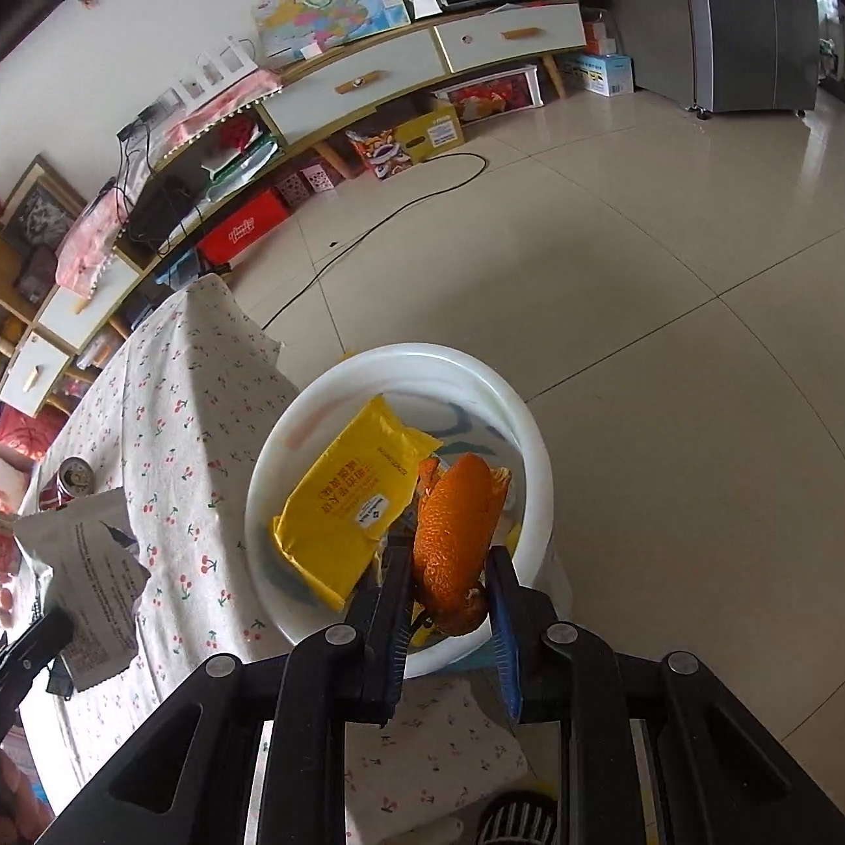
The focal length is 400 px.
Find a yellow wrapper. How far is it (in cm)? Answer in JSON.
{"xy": [331, 526], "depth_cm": 23.4}
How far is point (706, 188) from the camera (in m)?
0.597
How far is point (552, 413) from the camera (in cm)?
52.6
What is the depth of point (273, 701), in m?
0.064
